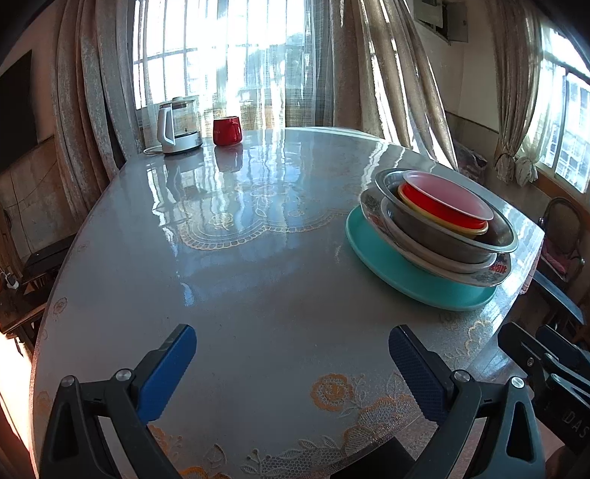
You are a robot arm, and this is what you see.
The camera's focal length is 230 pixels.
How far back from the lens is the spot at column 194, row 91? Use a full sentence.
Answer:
Measured from the camera, the spot at column 194, row 91 is 107.6 centimeters away.
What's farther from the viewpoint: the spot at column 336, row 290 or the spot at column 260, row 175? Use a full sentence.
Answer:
For the spot at column 336, row 290 versus the spot at column 260, row 175, the deeper object is the spot at column 260, row 175.
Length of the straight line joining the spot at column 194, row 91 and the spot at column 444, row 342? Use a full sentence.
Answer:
The distance from the spot at column 194, row 91 to the spot at column 444, row 342 is 151.9 centimeters.
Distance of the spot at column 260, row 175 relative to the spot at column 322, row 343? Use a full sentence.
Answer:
Measured in 3D, the distance from the spot at column 322, row 343 to the spot at column 260, row 175 is 33.7 centimeters.
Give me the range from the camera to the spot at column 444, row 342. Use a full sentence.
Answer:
Relative to the camera, the spot at column 444, row 342 sits at a depth of 14.8 centimeters.
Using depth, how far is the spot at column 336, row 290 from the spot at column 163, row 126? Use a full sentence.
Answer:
The distance of the spot at column 336, row 290 from the spot at column 163, row 126 is about 61.1 centimeters.
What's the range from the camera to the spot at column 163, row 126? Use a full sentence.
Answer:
The depth of the spot at column 163, row 126 is 50.3 centimeters.
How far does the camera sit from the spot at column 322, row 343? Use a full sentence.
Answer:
The spot at column 322, row 343 lies at roughly 15.3 centimeters from the camera.
